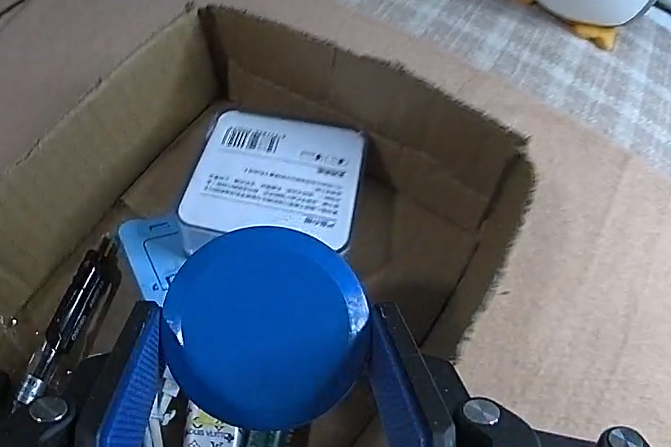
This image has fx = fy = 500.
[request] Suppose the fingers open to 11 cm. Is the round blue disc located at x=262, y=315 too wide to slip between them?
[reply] No
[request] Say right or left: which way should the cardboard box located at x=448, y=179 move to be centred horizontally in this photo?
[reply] left
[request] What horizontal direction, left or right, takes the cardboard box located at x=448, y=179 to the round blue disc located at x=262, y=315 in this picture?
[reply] left
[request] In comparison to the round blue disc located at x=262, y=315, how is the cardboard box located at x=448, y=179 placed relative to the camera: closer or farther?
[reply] farther
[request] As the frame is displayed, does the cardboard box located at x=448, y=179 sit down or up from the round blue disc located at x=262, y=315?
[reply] up
